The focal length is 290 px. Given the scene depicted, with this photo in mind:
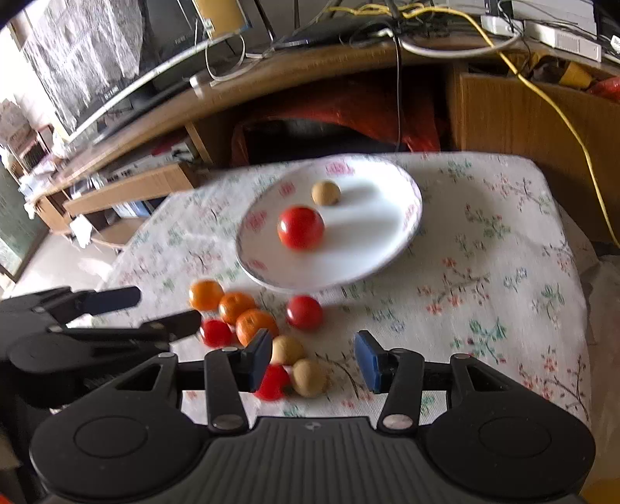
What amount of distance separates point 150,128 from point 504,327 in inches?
20.40

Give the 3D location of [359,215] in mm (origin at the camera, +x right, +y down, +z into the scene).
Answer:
(47, -54, 282)

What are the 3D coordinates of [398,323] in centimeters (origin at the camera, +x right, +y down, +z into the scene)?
(6.5, 4.0, 20.8)

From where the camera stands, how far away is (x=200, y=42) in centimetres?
43.1

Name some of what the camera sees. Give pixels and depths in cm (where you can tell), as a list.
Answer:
- small tan fruit (326, 193): 29.3 cm
- white floral plate (391, 248)
- big red tomato (300, 228): 25.5 cm

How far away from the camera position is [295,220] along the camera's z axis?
25.5 centimetres

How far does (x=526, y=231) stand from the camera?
20.6 cm

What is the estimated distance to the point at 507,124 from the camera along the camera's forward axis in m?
0.246

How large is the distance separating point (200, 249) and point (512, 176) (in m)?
0.378

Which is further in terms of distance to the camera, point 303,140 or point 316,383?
point 303,140

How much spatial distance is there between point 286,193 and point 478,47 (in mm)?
300

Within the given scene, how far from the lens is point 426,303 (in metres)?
0.209

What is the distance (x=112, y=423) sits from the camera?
45 millimetres

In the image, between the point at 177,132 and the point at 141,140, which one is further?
the point at 177,132

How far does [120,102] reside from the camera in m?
0.720

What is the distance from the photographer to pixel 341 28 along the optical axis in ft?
1.078

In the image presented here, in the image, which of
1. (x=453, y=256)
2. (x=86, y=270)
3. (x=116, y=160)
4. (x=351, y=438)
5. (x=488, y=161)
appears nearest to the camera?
(x=351, y=438)

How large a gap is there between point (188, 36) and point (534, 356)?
74.3cm
